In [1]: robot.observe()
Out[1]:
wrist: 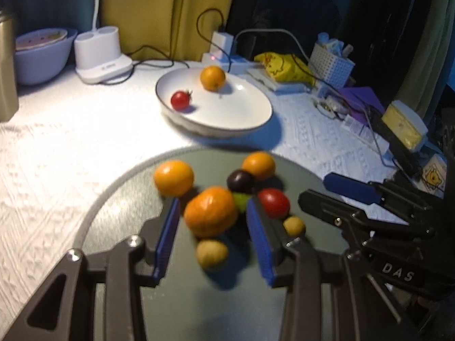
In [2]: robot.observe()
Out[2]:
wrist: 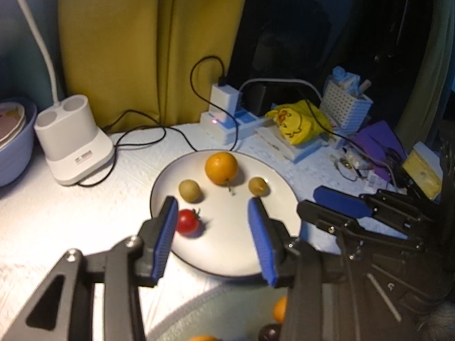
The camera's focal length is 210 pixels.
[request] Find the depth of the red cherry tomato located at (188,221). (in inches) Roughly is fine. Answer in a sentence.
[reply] The range from the camera to the red cherry tomato located at (188,221) is 8 inches.
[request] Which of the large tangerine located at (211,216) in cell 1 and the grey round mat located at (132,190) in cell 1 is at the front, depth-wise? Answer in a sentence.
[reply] In the depth comparison of the large tangerine located at (211,216) in cell 1 and the grey round mat located at (132,190) in cell 1, the closer one is the large tangerine.
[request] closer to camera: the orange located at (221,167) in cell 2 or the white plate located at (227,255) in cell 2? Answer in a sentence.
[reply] Between the orange located at (221,167) in cell 2 and the white plate located at (227,255) in cell 2, the one more in the foreground is the white plate.
